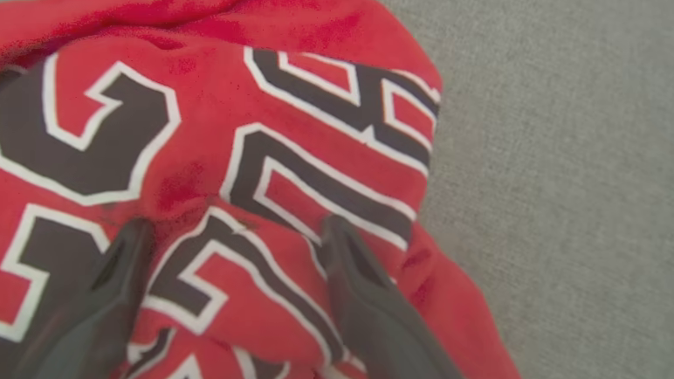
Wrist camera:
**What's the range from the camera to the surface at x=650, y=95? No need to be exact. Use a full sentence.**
In this image, the depth of the surface at x=650, y=95 is roughly 19 cm.

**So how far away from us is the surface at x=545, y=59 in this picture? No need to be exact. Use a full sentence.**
The surface at x=545, y=59 lies at roughly 18 cm from the camera.

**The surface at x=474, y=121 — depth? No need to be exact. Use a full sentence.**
The camera is separated from the surface at x=474, y=121 by 17 cm.

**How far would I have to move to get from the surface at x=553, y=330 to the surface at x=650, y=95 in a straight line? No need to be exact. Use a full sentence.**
A straight line from the surface at x=553, y=330 to the surface at x=650, y=95 would be 10 cm long.

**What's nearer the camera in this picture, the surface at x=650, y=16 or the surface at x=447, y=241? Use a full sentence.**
Measured from the camera, the closer of the surface at x=650, y=16 and the surface at x=447, y=241 is the surface at x=447, y=241.

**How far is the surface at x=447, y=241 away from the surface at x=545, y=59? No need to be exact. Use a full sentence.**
From the surface at x=447, y=241 to the surface at x=545, y=59 it is 9 cm.

